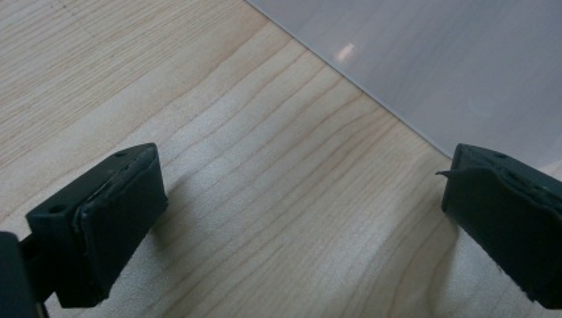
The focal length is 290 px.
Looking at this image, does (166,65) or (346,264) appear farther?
(166,65)

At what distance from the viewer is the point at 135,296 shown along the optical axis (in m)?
0.085

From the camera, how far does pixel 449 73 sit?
0.381 feet

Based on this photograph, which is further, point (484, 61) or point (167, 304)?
point (484, 61)

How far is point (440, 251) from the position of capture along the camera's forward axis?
90 millimetres

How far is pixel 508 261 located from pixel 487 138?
0.184 ft

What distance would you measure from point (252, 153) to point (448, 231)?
0.070 metres

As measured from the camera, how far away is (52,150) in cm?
10.3

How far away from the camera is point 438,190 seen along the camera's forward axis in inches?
3.85

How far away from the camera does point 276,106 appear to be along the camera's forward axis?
0.362 feet

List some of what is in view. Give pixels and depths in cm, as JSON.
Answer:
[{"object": "box wall", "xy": [449, 60], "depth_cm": 11.9}]

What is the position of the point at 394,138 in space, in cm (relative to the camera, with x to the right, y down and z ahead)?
(4.1, -0.8, 10.5)

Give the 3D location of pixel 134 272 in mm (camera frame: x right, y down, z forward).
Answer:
(-45, 35, 88)

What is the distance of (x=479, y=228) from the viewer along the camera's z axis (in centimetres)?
7.2

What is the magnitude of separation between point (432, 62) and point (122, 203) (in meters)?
0.123

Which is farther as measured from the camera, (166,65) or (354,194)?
(166,65)

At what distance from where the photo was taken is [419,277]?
0.087 meters

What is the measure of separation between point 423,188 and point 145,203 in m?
0.087
